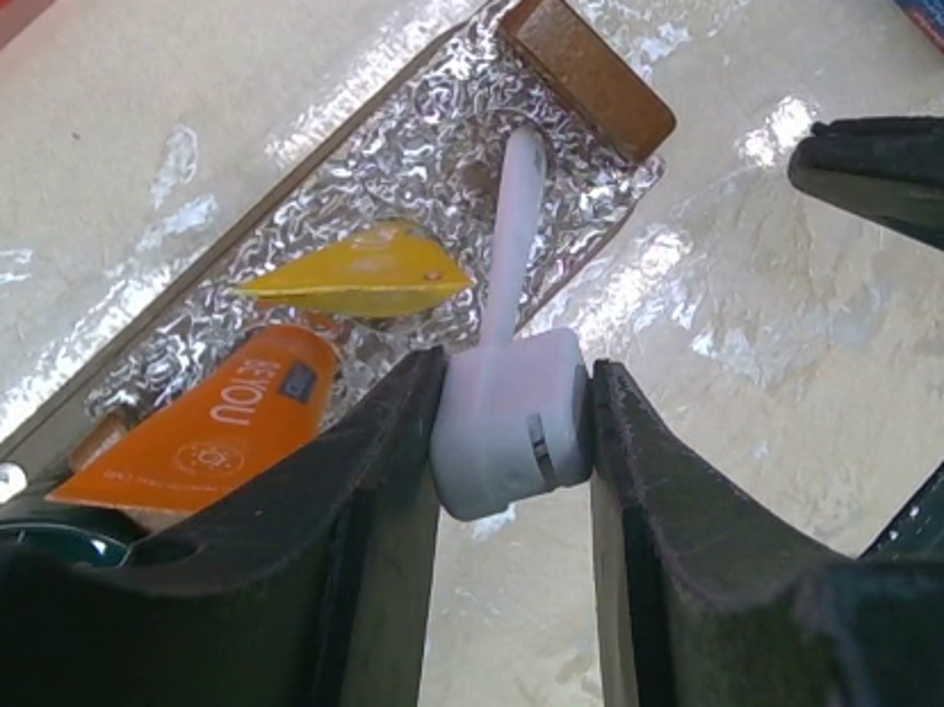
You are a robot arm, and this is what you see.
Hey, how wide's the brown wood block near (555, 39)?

2.1 cm

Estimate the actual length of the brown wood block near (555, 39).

5.8 cm

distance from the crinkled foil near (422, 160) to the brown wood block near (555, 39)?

5.3 cm

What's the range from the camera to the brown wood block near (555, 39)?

25.8 cm

